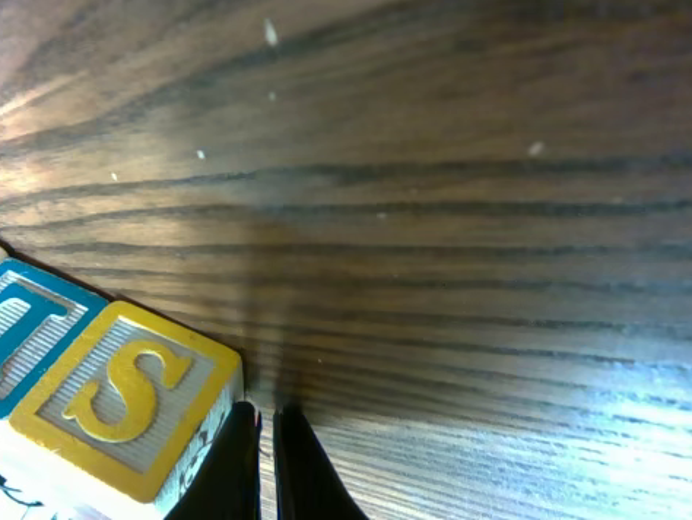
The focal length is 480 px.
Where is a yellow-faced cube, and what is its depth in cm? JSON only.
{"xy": [126, 405], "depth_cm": 8.3}
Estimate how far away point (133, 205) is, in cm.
7.4
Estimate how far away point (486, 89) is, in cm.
4.0
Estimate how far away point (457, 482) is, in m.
0.083
